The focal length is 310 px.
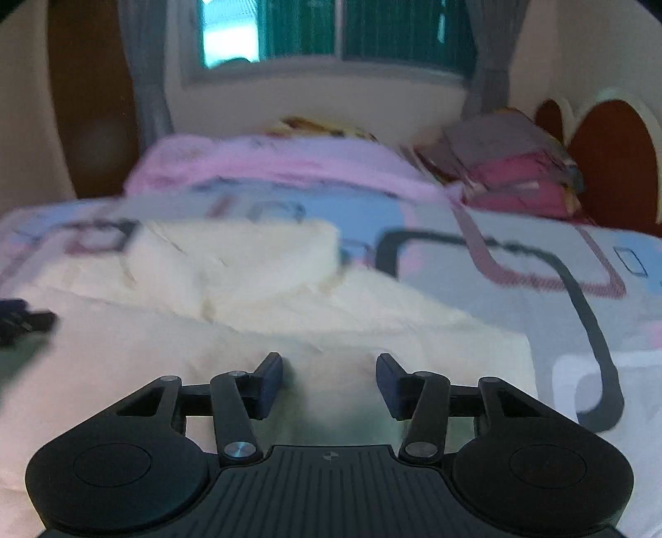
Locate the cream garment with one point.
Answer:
(289,331)

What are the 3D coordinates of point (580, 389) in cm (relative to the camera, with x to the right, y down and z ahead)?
(21.1, 8.9, 19.1)

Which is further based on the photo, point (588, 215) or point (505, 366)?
point (588, 215)

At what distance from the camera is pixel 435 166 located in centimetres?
123.0

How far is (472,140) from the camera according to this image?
112.5 centimetres

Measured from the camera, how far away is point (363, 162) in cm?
58.2

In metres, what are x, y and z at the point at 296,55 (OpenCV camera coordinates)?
(-0.204, -1.216, 1.293)

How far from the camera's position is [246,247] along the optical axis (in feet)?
0.854

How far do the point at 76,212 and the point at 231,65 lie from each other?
1374 mm

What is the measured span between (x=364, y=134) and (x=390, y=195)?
97.3 centimetres

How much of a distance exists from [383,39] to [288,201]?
4.743ft

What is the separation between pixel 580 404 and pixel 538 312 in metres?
0.105

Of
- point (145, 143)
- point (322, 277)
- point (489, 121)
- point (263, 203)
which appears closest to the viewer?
point (322, 277)

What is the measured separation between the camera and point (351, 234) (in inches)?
13.65

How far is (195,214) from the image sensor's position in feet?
1.243

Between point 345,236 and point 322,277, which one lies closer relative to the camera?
point 322,277

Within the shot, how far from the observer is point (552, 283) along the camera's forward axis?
0.939 feet

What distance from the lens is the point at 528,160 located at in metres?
0.922
